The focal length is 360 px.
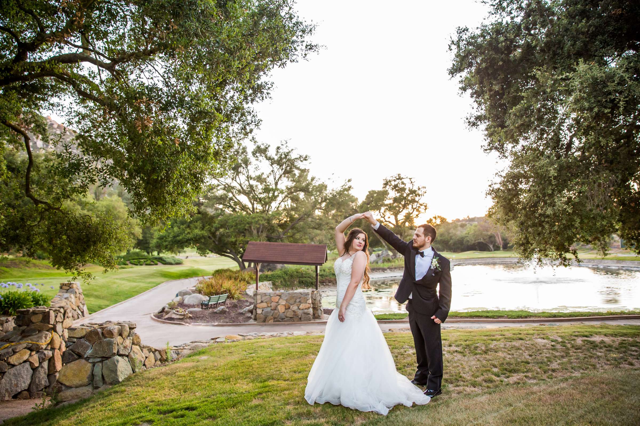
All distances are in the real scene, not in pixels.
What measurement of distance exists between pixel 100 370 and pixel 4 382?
78.6 inches

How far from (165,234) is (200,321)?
51.8 feet

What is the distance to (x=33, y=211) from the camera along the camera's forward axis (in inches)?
362

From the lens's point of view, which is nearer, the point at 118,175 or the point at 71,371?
the point at 71,371

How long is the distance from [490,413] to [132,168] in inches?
267

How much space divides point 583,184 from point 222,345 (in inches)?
373

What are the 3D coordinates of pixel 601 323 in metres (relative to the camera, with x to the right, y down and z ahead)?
(8.97, 3.53, 11.46)

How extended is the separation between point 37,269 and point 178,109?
33.4 meters

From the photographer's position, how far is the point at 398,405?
445 centimetres

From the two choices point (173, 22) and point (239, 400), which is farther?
point (173, 22)

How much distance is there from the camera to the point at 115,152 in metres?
7.16

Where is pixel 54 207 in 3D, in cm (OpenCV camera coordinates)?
(-663, -15, 896)

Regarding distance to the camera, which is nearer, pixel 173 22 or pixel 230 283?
pixel 173 22

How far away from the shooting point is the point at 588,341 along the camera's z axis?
790 cm

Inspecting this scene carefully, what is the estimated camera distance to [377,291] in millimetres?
27469

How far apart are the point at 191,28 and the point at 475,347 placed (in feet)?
26.7

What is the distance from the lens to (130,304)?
62.1ft

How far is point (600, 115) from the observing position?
7469 millimetres

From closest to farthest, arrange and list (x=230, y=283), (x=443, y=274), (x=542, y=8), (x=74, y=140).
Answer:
(x=443, y=274) < (x=74, y=140) < (x=542, y=8) < (x=230, y=283)

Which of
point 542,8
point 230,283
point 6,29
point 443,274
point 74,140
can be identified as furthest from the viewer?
point 230,283

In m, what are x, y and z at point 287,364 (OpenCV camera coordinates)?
(-0.62, 2.86, 6.80)

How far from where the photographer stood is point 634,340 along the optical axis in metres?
7.97

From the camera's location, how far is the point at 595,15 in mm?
8203
